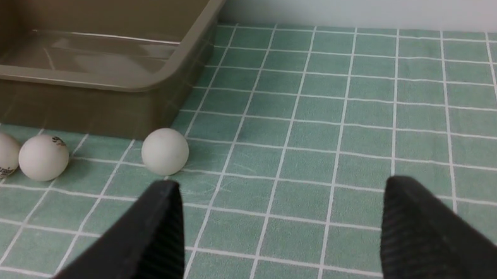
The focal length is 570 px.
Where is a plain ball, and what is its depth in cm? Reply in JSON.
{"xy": [164, 149], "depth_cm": 48.4}
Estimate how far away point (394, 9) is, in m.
0.661
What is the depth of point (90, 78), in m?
0.477
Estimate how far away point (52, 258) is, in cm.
43.8
